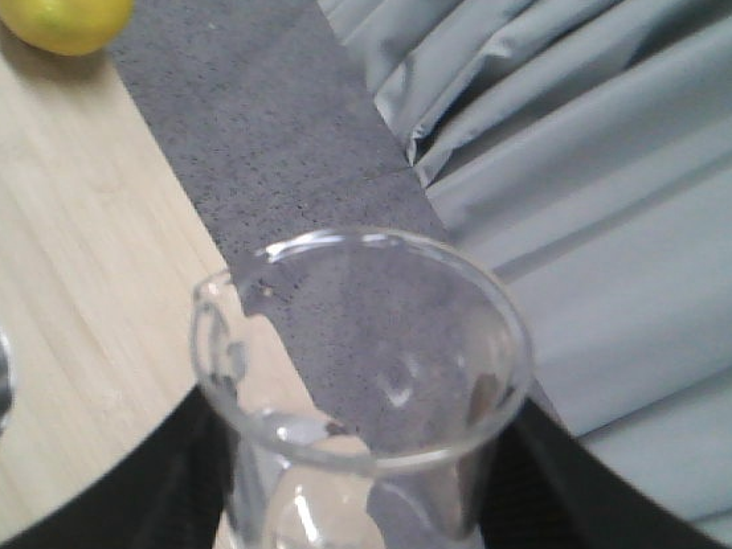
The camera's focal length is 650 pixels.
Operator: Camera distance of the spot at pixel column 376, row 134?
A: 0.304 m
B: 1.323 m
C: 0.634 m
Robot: C
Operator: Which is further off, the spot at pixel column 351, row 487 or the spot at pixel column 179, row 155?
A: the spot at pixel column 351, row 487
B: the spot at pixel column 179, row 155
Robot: B
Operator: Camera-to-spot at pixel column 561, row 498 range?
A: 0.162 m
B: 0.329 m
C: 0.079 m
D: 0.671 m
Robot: C
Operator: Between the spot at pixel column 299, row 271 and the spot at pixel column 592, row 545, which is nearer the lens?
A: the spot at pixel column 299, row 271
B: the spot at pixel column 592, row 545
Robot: B
